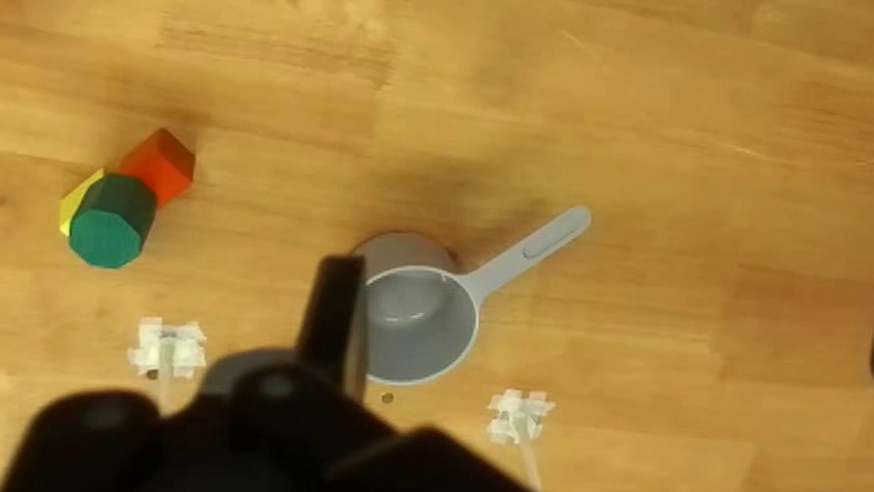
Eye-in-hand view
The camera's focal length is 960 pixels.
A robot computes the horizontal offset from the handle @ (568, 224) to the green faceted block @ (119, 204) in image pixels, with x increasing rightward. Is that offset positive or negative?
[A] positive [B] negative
[B] negative
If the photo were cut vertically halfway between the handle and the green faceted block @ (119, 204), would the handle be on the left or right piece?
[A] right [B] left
[A] right
